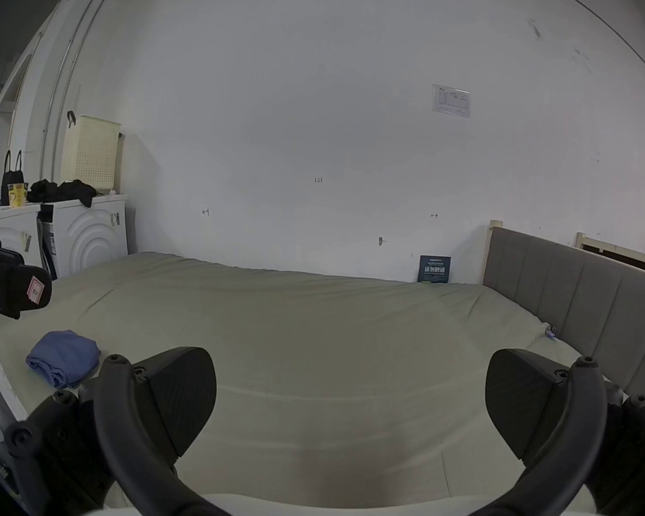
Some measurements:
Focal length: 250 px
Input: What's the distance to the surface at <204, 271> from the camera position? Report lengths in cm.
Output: 110.3
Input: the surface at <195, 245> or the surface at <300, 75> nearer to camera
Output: surface at <300, 75>
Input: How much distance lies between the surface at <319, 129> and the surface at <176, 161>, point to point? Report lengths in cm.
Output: 88.6
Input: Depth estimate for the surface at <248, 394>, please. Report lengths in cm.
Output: 44.5
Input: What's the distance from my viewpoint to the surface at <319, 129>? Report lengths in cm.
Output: 112.1
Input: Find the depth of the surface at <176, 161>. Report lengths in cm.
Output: 125.0
